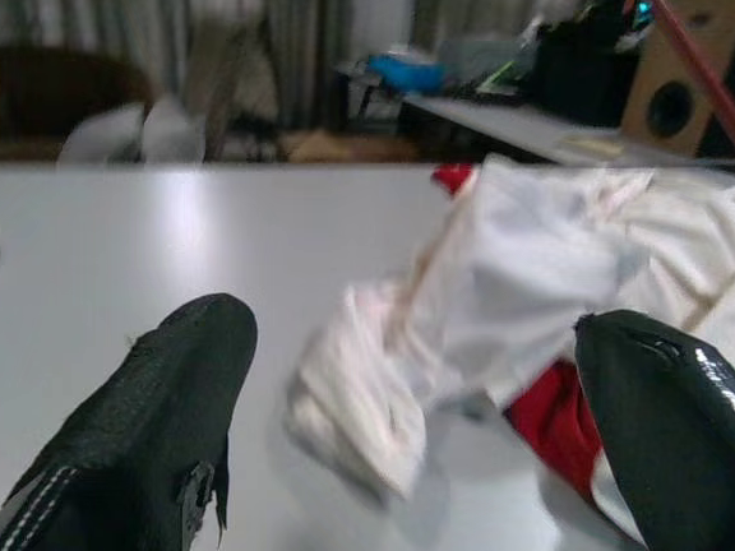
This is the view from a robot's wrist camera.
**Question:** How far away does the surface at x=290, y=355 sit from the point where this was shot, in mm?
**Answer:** 343 mm

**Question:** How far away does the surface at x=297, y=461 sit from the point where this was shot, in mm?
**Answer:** 263 mm

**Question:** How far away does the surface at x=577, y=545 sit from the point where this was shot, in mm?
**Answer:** 233 mm

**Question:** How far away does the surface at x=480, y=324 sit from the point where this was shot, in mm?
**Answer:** 292 mm

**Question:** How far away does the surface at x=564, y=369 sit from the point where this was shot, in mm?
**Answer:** 299 mm

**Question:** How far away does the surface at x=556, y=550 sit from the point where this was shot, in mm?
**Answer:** 230 mm

